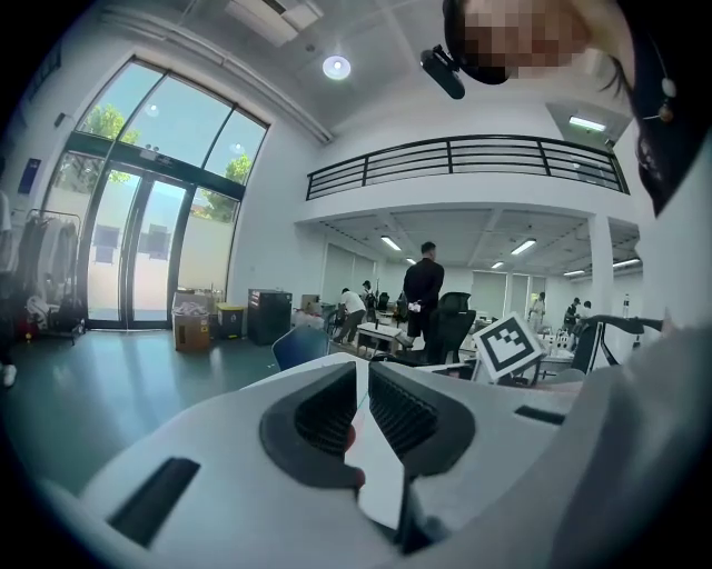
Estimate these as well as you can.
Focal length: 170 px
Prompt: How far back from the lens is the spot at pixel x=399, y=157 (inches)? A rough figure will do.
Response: 94 in

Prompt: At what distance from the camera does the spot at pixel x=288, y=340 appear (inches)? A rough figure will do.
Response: 41 in

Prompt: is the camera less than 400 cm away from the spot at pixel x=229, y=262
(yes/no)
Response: Yes

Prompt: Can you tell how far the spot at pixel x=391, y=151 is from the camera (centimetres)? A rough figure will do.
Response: 246 cm

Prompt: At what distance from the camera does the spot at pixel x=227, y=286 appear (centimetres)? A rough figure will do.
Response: 253 cm

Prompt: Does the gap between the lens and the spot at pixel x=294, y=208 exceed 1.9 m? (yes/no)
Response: Yes

